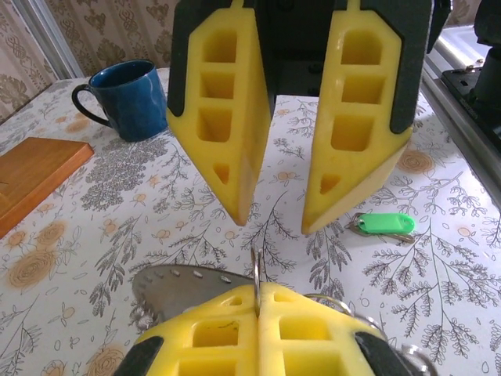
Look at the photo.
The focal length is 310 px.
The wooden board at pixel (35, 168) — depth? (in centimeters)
It's roughly 38.9 cm from the lens.
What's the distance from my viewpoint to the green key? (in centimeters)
Depth: 26.6 cm.
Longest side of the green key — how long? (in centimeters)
I'd say 4.8 cm.
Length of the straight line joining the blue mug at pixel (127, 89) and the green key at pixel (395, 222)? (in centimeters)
Approximately 33.8 cm.
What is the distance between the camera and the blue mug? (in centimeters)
It's 37.7 cm away.
